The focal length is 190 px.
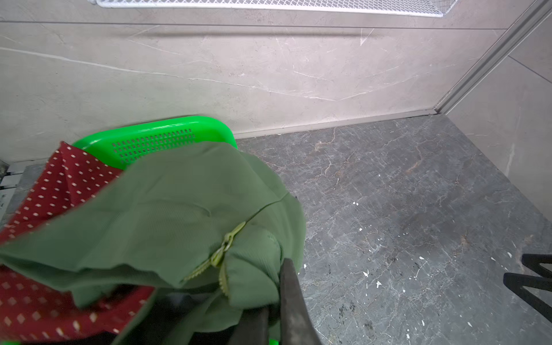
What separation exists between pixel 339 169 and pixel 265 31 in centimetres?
31.5

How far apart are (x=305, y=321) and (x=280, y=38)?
15.56 inches

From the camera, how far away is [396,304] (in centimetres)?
32.5

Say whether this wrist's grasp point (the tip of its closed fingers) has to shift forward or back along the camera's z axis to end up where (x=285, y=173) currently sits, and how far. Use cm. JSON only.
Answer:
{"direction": "forward", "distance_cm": 34.6}

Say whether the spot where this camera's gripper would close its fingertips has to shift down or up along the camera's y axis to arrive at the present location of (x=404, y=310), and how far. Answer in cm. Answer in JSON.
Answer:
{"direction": "down", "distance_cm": 17.7}

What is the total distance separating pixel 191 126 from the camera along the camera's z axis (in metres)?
0.363

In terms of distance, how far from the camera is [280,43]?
0.362 metres

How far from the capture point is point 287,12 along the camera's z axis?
0.327m

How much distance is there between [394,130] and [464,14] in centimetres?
26.7

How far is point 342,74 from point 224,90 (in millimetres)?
275

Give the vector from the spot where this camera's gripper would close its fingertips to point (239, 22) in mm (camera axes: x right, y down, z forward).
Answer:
(-59, -271, 224)

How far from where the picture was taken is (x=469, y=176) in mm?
506

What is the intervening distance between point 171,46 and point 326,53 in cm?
29.2

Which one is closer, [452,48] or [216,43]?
[216,43]

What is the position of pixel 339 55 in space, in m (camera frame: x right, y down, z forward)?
(0.137, -0.220, 0.414)

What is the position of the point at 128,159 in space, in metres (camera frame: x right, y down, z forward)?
(-0.276, -0.009, 0.363)

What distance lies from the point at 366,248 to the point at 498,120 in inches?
23.05

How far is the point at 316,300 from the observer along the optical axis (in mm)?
315

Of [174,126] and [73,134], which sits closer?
[174,126]

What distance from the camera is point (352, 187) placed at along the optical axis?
44.3cm

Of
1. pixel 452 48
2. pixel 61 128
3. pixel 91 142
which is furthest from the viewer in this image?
pixel 452 48

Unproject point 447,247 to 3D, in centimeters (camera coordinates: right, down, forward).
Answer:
(35.0, 15.7, 39.2)

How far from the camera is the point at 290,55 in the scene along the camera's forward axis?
384 millimetres

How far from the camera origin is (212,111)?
1.431ft

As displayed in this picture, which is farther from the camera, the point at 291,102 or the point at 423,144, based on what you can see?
the point at 423,144

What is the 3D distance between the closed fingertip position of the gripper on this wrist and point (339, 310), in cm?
29.4

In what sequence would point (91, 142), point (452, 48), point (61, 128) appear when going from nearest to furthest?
1. point (91, 142)
2. point (61, 128)
3. point (452, 48)
